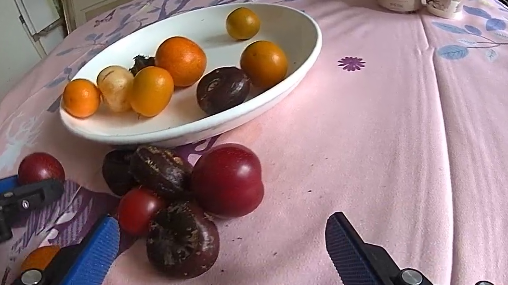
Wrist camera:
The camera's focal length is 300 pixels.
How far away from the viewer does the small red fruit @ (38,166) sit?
That's 19.4 centimeters.
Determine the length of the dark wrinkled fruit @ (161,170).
It comes to about 3.7 centimeters.
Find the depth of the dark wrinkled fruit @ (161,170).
About 15.6 centimeters.
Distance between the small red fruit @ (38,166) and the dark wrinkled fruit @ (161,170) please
Straight line: 11.4 centimeters.
